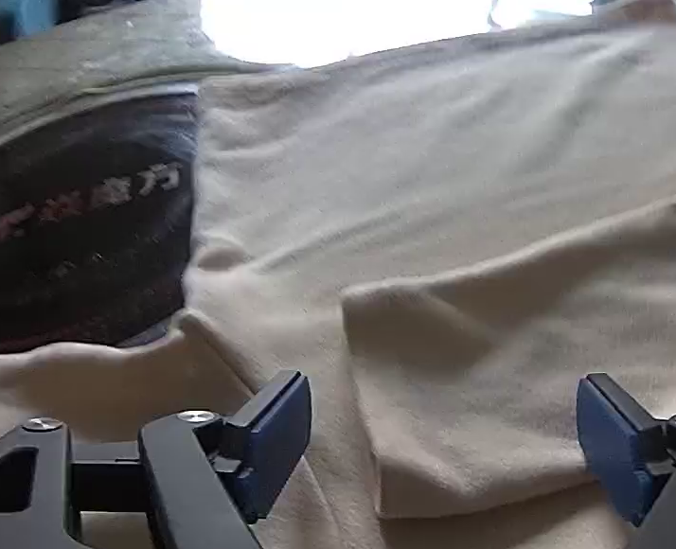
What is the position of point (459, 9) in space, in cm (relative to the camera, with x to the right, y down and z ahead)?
(7.6, -17.0, 42.6)

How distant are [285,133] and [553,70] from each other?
0.438 feet

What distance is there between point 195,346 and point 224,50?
294 millimetres

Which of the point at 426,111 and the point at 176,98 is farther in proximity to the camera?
the point at 176,98

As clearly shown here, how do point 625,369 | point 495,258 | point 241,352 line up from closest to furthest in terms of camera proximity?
1. point 625,369
2. point 241,352
3. point 495,258

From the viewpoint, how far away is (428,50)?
363mm

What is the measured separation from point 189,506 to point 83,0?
180.7 centimetres

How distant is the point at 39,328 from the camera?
24.8cm

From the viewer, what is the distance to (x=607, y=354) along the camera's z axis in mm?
175

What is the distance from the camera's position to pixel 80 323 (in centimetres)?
24.6

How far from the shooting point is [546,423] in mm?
159

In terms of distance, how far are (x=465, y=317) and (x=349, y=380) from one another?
0.036 metres

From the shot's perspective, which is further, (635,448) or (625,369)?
(625,369)

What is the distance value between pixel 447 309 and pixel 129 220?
0.539 feet

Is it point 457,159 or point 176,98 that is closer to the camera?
point 457,159

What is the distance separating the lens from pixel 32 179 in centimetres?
34.4

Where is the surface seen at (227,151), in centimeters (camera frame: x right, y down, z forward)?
(-5.0, -5.4, 30.9)

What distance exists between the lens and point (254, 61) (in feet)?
1.339

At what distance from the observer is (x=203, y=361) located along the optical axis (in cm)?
19.2

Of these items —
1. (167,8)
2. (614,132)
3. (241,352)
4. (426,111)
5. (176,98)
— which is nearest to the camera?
(241,352)

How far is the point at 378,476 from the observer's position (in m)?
0.148

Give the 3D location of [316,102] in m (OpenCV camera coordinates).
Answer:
(-0.011, -0.083, 0.336)

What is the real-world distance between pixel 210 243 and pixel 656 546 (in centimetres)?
20.3
